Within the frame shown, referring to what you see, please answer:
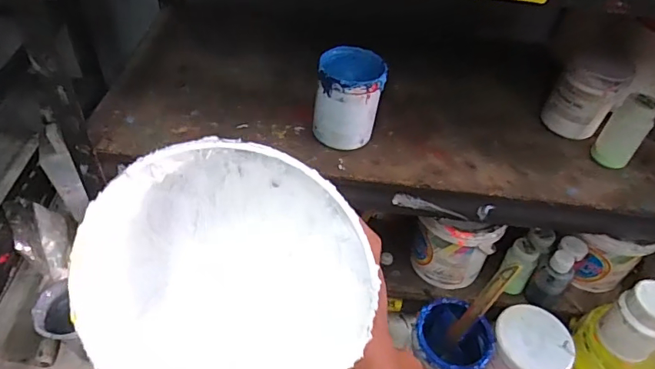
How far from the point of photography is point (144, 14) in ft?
2.680

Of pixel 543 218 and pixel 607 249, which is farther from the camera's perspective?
pixel 607 249

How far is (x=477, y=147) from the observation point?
23.23 inches

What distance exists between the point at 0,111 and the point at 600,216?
110.7 cm

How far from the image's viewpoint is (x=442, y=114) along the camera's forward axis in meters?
0.639

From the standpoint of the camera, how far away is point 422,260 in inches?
27.61

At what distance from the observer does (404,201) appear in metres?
0.547

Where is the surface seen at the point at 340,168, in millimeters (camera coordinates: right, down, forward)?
(15, -18, 532)

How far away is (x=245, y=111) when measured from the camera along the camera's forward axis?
599mm

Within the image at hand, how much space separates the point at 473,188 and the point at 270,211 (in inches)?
12.66

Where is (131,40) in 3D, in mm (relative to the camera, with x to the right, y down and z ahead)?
(-352, -259, 843)

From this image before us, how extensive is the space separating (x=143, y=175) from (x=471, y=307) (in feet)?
1.755

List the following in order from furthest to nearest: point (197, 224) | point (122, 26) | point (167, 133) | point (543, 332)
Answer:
1. point (122, 26)
2. point (543, 332)
3. point (167, 133)
4. point (197, 224)

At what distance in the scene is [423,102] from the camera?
65.1cm

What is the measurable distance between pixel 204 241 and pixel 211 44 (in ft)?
1.545

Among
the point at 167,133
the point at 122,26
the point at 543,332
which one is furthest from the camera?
the point at 122,26

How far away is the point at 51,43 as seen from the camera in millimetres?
802

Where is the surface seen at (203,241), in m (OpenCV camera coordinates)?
(-0.076, 0.035, 0.286)

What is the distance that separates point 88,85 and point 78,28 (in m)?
0.112

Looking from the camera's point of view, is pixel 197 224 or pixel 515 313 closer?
pixel 197 224

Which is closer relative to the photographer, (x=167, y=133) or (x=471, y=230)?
(x=167, y=133)

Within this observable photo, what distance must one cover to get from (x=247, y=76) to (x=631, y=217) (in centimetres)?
50.7

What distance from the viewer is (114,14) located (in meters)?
0.808
